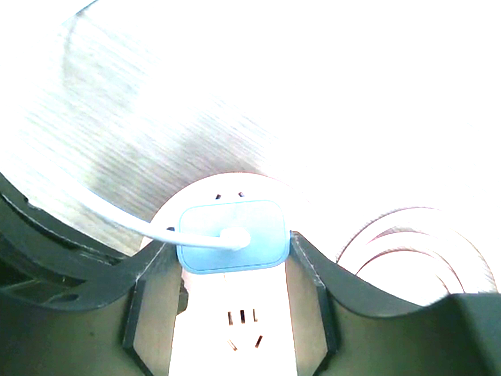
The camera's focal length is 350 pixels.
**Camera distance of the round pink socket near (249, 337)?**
~17.9cm

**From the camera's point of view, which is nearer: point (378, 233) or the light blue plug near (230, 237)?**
the light blue plug near (230, 237)

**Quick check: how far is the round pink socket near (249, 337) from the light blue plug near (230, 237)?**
~8.1cm

